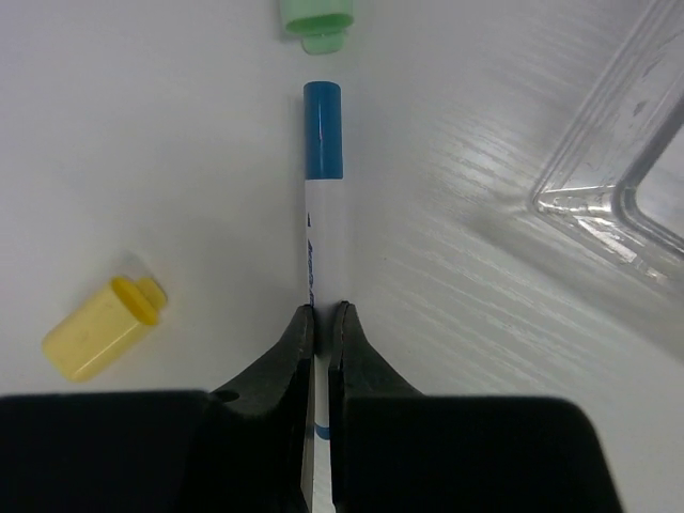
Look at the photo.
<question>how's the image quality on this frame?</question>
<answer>It's a bit soft and hazy, with dim, uneven light, but the main objects are still easy to make out.</answer>
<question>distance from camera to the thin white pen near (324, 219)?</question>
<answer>Approximately 0.135 m.</answer>
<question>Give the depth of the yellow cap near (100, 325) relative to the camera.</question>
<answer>Approximately 0.151 m.</answer>
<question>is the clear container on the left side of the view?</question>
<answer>No, it's on the right.</answer>
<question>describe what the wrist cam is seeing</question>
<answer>Dark gripper fingers are around a white and blue pen-like stick over a pale surface, with small yellow and green plastic pieces and part of a clear plastic container nearby.</answer>
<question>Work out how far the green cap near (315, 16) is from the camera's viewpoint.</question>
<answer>Approximately 0.134 m.</answer>
